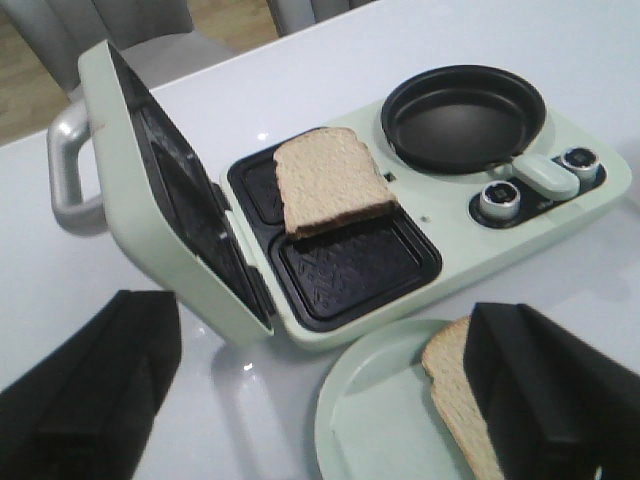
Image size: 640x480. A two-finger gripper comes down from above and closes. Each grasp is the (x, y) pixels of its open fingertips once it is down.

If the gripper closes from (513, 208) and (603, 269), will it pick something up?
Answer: No

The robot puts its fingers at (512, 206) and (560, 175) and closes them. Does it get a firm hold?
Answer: Yes

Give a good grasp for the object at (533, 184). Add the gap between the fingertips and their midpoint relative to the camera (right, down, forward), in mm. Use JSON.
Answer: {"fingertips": [[498, 170], [577, 224]], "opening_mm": 86, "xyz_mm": [189, -19, 436]}

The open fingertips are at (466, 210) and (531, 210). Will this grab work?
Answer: No

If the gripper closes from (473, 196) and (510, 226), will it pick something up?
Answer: Yes

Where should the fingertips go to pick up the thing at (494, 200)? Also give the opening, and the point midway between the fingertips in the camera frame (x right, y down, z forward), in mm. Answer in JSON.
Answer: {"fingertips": [[485, 178], [503, 239]], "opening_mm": 74, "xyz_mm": [155, -10, 442]}

